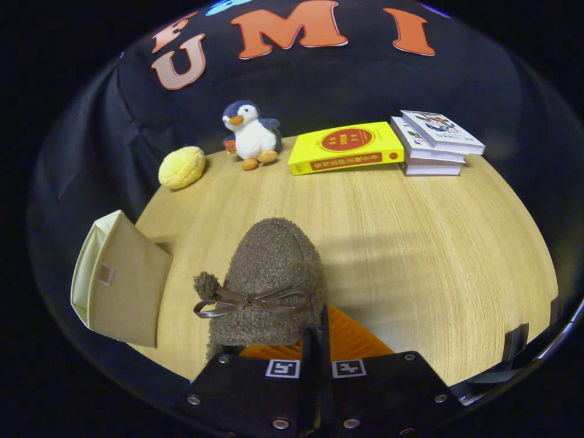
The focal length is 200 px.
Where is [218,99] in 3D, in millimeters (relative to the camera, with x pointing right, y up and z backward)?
(-312, 544, -620)

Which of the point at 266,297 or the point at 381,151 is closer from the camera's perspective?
the point at 266,297

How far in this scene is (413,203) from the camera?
319 millimetres

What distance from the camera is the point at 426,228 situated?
0.278 m

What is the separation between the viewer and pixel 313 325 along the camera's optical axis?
0.107 m

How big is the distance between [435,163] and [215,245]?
496 mm

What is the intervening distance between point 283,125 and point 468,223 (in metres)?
0.688

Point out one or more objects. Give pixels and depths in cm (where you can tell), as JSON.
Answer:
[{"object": "yellow book", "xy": [346, 148], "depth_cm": 40.9}, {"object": "penguin toy", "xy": [252, 134], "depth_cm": 48.6}, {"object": "brown fuzzy shoe", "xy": [273, 274], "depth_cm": 14.0}, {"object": "beige fabric storage box", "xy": [124, 283]}, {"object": "wooden table", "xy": [419, 261], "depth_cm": 24.5}, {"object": "yellow round plush", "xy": [182, 167], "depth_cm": 52.9}]

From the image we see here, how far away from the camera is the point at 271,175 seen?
48.6 cm

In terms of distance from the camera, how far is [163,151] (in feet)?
2.820

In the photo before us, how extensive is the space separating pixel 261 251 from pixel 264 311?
6.0 cm

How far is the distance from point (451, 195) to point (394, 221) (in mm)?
156

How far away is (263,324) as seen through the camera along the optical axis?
10.3 centimetres

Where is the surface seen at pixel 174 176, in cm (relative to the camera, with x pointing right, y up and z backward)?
(-36.7, 15.3, -52.8)

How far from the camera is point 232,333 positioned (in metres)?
0.101

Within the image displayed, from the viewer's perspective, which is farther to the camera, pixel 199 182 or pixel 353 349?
pixel 199 182

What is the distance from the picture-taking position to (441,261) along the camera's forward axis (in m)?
0.232

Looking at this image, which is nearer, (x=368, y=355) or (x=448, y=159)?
(x=368, y=355)
